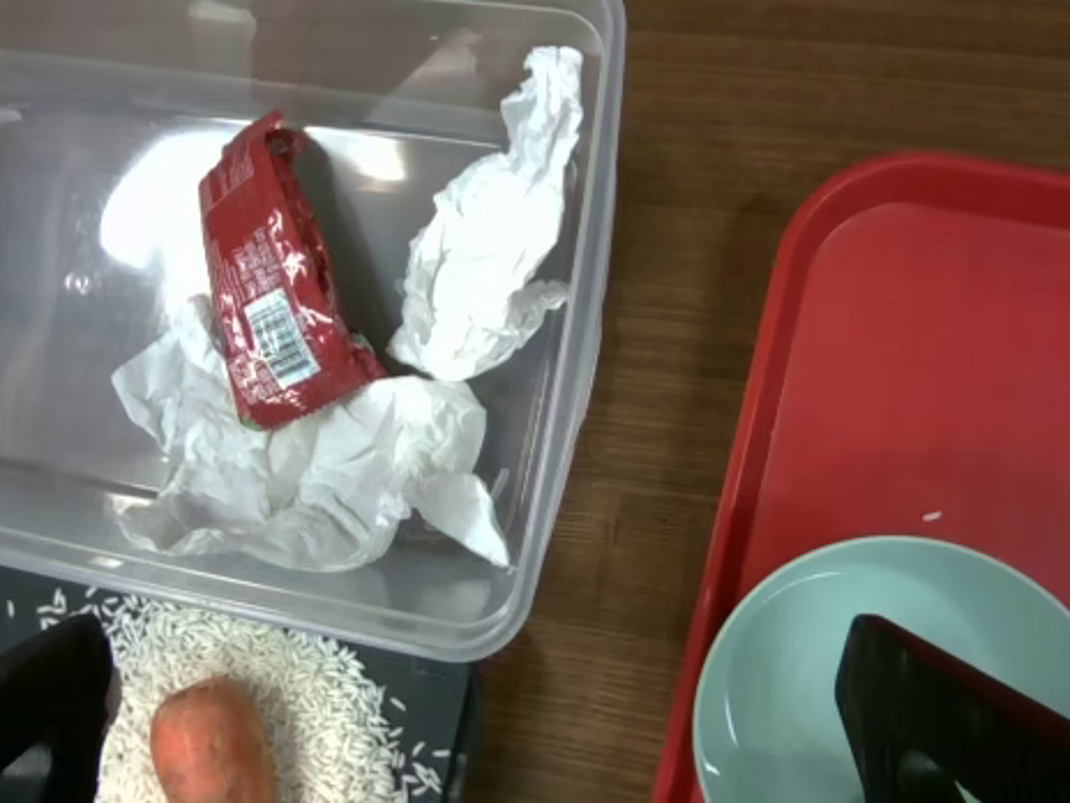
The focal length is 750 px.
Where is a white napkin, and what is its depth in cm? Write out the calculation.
Location: (473, 314)
Endpoints: (465, 376), (537, 49)
Span in the image = sqrt((537 - 465)^2 + (376 - 49)^2) = 335 px
True span: about 10.8 cm
Depth = focal length * true span / span in the image = 750 * 10.8 / 335 = 24.2 cm
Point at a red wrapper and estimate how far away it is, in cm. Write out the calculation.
Location: (300, 363)
Endpoints: (226, 148), (317, 410)
Span in the image = sqrt((317 - 226)^2 + (410 - 148)^2) = 277 px
True span: about 10.6 cm
Depth = focal length * true span / span in the image = 750 * 10.6 / 277 = 28.7 cm
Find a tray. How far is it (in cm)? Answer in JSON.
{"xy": [981, 400], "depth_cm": 26.4}
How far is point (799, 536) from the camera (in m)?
0.27
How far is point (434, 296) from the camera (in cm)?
26.3
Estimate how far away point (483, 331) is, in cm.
25.5
